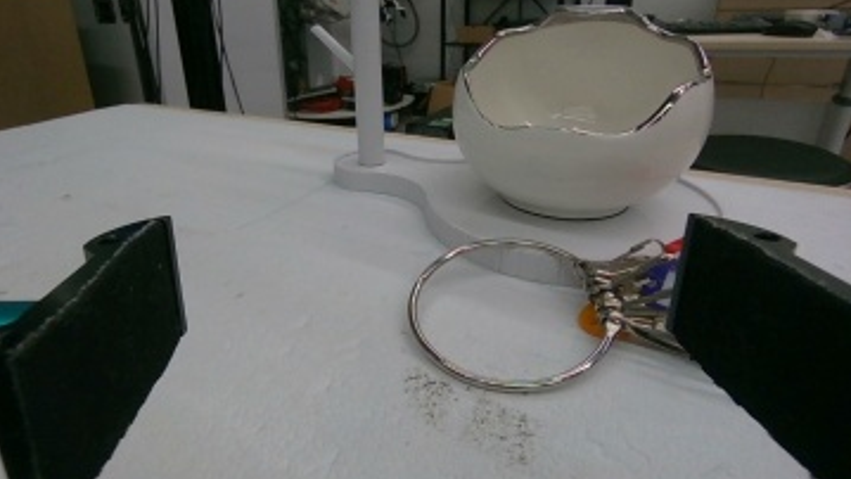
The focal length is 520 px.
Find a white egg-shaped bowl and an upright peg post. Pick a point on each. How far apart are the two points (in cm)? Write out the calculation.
White egg-shaped bowl: pixel (581, 115), depth: about 32.9 cm
Upright peg post: pixel (366, 46), depth: about 35.0 cm
Gap in the image plane: about 14.7 cm
Depth gap = 35.0 - 32.9 = 2.1 cm
Distance = sqrt(gap in the image plane^2 + depth gap^2) = sqrt(14.7^2 + 2.1^2) = 14.8 cm
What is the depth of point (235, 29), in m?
1.869
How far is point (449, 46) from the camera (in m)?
2.885
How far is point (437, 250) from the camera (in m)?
0.285
